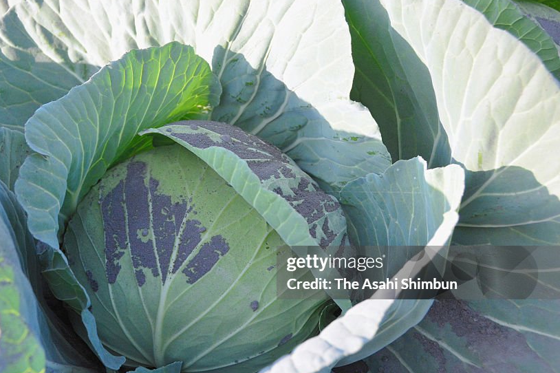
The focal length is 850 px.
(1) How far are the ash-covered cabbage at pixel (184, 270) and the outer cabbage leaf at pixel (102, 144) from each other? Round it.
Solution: About 11 centimeters.
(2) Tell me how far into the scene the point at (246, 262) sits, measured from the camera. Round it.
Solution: About 56 centimeters.
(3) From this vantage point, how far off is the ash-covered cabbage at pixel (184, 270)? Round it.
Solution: About 56 centimeters.
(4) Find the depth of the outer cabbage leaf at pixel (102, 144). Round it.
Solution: About 59 centimeters.
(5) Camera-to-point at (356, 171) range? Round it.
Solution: About 60 centimeters.
